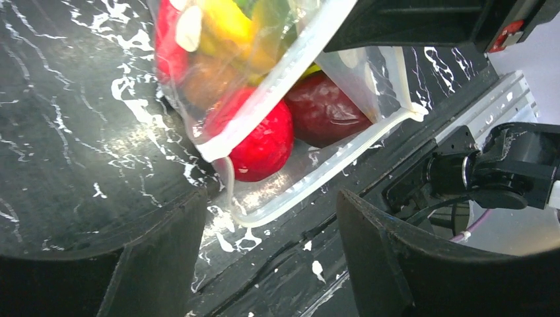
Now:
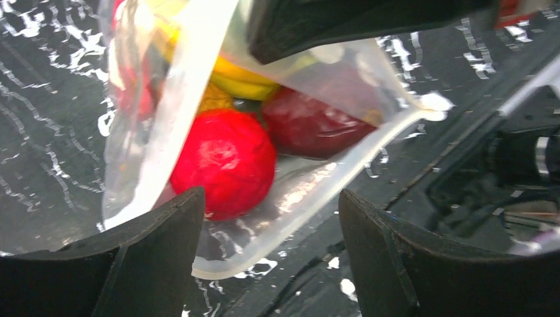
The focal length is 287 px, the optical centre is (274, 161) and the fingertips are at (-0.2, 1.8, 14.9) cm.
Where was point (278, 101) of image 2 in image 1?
[303, 89]
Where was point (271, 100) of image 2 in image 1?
[297, 88]
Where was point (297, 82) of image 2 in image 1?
[332, 72]
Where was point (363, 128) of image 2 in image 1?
[364, 122]
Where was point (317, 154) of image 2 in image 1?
[323, 140]
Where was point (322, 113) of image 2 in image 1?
[337, 104]
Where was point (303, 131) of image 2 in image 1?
[319, 117]
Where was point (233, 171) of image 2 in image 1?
[274, 135]
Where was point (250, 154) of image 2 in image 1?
[285, 126]
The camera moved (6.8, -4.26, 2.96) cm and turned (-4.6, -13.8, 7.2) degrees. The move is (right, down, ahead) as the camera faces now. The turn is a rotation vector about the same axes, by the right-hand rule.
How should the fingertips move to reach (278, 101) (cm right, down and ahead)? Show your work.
Same point in image 1: (303, 89)
Lens distortion: small
With the camera's turn undone = (303, 89) rotated by (4.6, 13.8, -7.2) degrees = (366, 51)
Disparity in x = 366 - 278 = 88 px
Pixels from centre = 366 - 274 = 92 px
Depth = (focal length * move right - pixels from centre * move ahead) / disparity = (287 * 6.8 - 92 * 2.96) / 88 = (1951.6 - 272.32) / 88 = 1679.28 / 88 = 19.1 cm
Right of the camera = (x - centre x) * depth / focal length = (278 - 274) * 19.1 / 287 = 0.3 cm
Down from the camera = (y - centre y) * depth / focal length = (101 - 161) * 19.1 / 287 = -4.0 cm
Offset = (right, down, depth) - fingertips = (0.3, -4.0, 19.1) - (-0.2, 1.8, 14.9) = (0.5, -5.8, 4.2) cm
Would the fingertips close on that exact spot? no
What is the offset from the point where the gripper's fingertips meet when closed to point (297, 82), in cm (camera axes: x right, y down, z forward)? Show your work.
Same point in image 1: (332, 72)
Lens distortion: small
With the camera's turn undone = (332, 72) rotated by (4.6, 13.8, -7.2) degrees = (397, 26)
Disparity in x = 397 - 297 = 100 px
Pixels from centre = 397 - 274 = 123 px
Depth = (focal length * move right - pixels from centre * move ahead) / disparity = (287 * 6.8 - 123 * 2.96) / 100 = (1951.6 - 364.08) / 100 = 1587.52 / 100 = 15.9 cm
Right of the camera = (x - centre x) * depth / focal length = (297 - 274) * 15.9 / 287 = 1.3 cm
Down from the camera = (y - centre y) * depth / focal length = (82 - 161) * 15.9 / 287 = -4.4 cm
Offset = (right, down, depth) - fingertips = (1.3, -4.4, 15.9) - (-0.2, 1.8, 14.9) = (1.5, -6.2, 1.0) cm
Would the fingertips close on that exact spot? no
